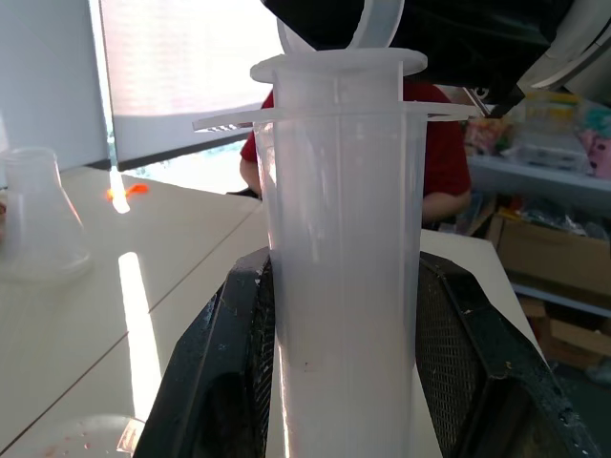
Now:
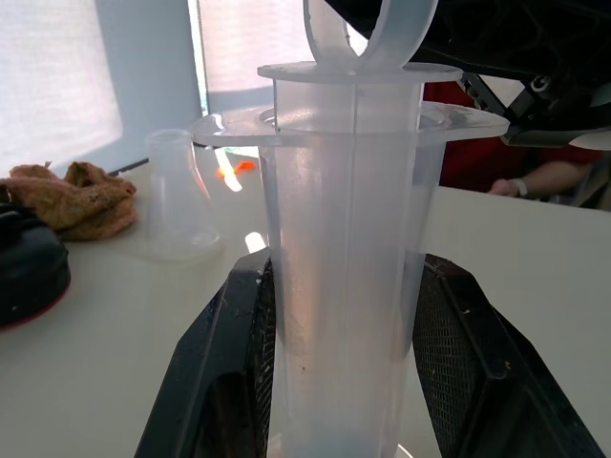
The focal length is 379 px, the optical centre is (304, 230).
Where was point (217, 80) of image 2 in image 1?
[124, 104]
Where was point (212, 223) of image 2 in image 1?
[81, 244]
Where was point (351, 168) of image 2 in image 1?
moved
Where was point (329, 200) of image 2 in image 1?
moved
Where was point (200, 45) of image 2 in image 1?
[106, 68]
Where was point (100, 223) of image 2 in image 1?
out of view
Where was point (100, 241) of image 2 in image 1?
out of view
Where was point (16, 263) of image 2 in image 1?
out of view
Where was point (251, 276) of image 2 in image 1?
on the gripper
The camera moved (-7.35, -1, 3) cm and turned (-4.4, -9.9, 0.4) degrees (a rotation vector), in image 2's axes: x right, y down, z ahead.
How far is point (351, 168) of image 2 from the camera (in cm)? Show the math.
Same point in image 1: it moved, so can't triangulate
Depth ≈ 7.0 cm
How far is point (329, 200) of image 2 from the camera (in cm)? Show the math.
Same point in image 1: it moved, so can't triangulate
Depth ≈ 7.3 cm
